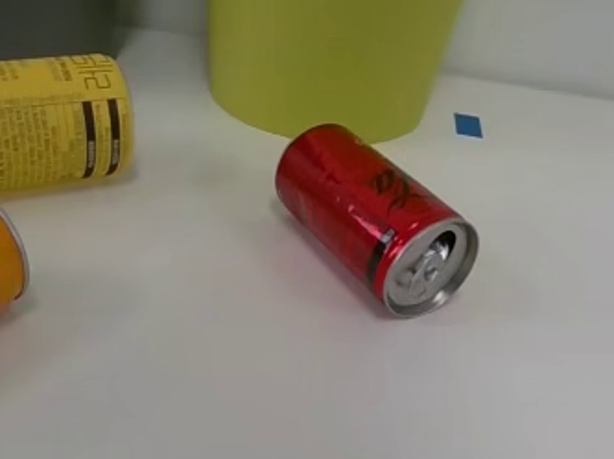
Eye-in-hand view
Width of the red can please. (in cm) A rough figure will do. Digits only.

5

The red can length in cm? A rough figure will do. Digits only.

11

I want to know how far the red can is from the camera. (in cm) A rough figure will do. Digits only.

31

